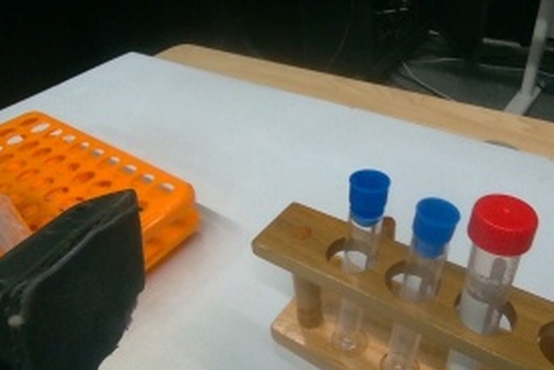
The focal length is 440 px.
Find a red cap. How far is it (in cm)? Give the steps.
Location: (502, 224)
Edges: (494, 254), (510, 198)
Size in pixels = √((510 - 494)² + (254 - 198)²) = 58 px
Real size ≈ 2.0 cm
Depth = focal length · real size / size in pixels = 440 · 2.0 / 58 = 15.2 cm
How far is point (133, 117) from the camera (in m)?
0.504
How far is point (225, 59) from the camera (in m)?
0.670
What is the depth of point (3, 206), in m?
0.239
